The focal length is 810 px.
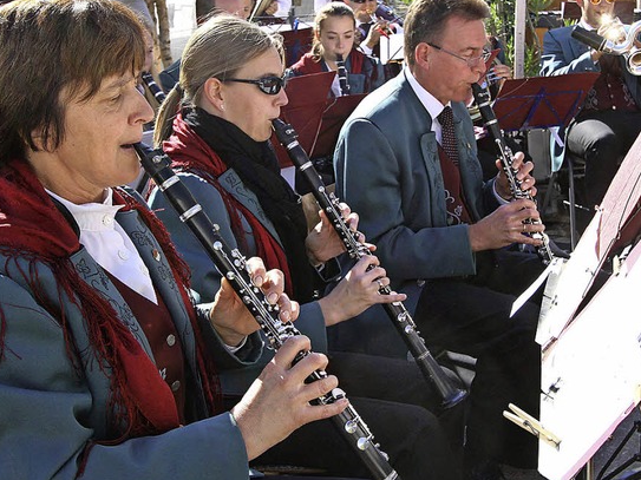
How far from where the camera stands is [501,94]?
4.50 metres

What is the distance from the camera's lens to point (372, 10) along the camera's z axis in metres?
7.36

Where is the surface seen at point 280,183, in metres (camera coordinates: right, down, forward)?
(-0.14, -0.19, 2.73)

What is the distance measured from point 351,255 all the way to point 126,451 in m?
1.32

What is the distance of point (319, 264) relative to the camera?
2.89 metres

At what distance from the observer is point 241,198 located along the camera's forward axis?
2601mm

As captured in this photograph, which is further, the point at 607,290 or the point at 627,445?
the point at 627,445

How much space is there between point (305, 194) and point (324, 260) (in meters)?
0.70

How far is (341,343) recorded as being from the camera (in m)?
2.99

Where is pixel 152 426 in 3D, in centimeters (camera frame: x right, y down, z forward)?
(-33, 36, 158)

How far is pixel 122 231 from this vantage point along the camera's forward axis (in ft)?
5.98

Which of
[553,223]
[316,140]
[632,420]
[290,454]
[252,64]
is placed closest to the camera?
[290,454]

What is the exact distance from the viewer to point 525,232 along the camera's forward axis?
115 inches

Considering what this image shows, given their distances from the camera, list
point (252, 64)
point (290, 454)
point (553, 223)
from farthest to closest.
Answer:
point (553, 223) → point (252, 64) → point (290, 454)

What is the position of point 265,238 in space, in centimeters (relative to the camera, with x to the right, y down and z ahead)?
(-18, 0, 259)

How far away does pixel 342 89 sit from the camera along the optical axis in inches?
220

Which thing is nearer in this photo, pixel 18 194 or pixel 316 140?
pixel 18 194

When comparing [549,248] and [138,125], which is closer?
[138,125]

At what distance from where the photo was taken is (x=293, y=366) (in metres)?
1.52

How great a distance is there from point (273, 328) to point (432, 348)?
1.30 m

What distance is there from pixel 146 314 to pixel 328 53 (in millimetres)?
4293

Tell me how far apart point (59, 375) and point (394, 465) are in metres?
1.09

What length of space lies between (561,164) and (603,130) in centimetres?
38
